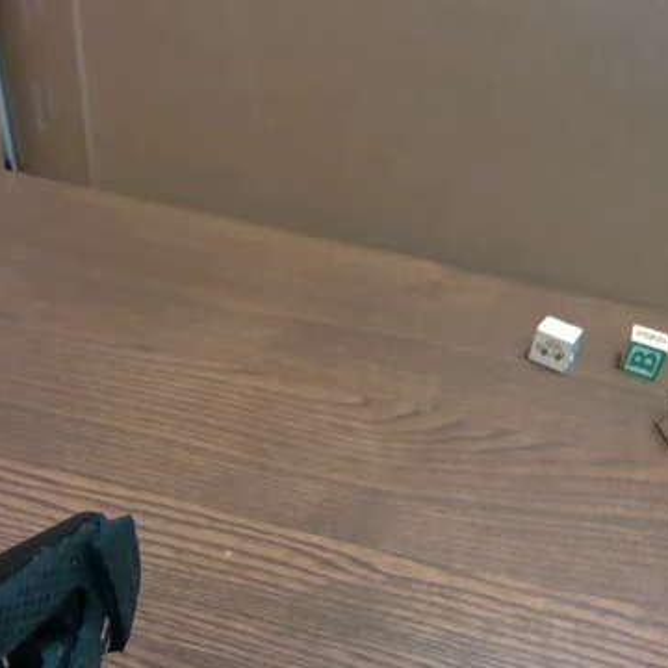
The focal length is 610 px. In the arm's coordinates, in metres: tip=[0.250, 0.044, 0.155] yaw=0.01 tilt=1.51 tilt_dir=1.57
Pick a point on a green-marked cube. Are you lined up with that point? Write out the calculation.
Green-marked cube: pixel (644, 359)
Spot straight below the gripper: below the picture
Offset right in the picture ≈ 0.213 m
Offset up in the picture ≈ 0.340 m
Picture right, in the arm's axes = (cos(yaw), sin(yaw)) = (cos(0.01), sin(0.01)) = (1.000, 0.010)
Picture up, in the arm's axes = (-sin(yaw), cos(yaw)) = (-0.010, 1.000)
Move = offset right · picture right + offset up · picture up = 0.213 · (1.000, 0.010) + 0.340 · (-0.010, 1.000) = (0.210, 0.342) m
New position = tip + move = (0.250, 0.044) + (0.210, 0.342) = (0.460, 0.386) m
Length of the move = √(0.210² + 0.342²) = 0.401 m
Lined up (within 0.02 m)? 0.401 ≥ 0.02, so no
